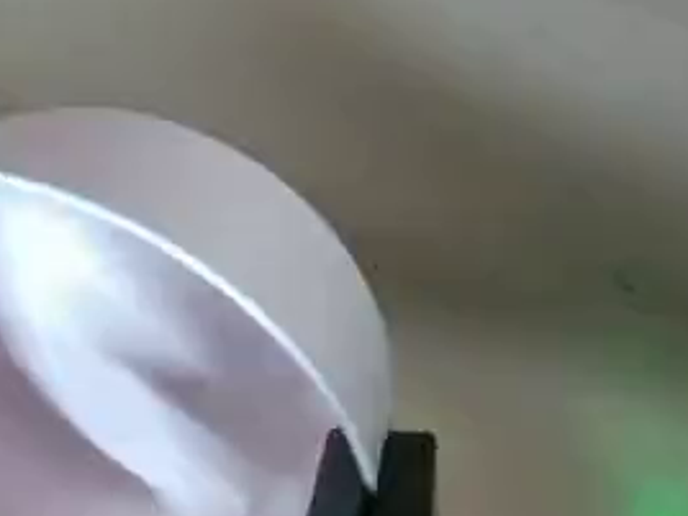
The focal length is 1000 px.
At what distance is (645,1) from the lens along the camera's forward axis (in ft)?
1.127

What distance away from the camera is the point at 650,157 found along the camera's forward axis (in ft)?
1.306

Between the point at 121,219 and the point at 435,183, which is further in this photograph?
the point at 435,183

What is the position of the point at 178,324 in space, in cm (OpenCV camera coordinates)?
(-2.9, 1.2, 18.7)

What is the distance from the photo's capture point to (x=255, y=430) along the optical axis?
0.194m

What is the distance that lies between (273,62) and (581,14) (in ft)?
0.370

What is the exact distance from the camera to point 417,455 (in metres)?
0.143

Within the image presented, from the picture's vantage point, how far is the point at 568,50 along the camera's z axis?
1.173 ft

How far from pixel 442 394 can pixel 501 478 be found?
0.288ft

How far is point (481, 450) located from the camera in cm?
54.0

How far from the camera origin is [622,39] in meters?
0.355

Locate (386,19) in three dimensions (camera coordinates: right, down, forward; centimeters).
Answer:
(1.5, -8.5, 34.5)

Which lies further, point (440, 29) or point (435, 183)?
point (435, 183)

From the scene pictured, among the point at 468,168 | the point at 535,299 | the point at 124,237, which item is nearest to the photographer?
the point at 124,237

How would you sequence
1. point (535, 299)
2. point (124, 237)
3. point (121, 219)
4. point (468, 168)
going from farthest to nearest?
point (535, 299), point (468, 168), point (124, 237), point (121, 219)

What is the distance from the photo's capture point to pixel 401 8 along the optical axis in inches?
13.47

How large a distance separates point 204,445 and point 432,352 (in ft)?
0.945

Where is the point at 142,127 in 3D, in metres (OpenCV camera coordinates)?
(-0.029, -0.019, 0.145)

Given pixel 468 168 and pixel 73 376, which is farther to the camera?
pixel 468 168

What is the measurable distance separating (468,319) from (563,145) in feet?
0.354

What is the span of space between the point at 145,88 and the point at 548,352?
235 millimetres

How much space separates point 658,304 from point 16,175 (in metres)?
0.391

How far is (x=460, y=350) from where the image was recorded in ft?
1.573
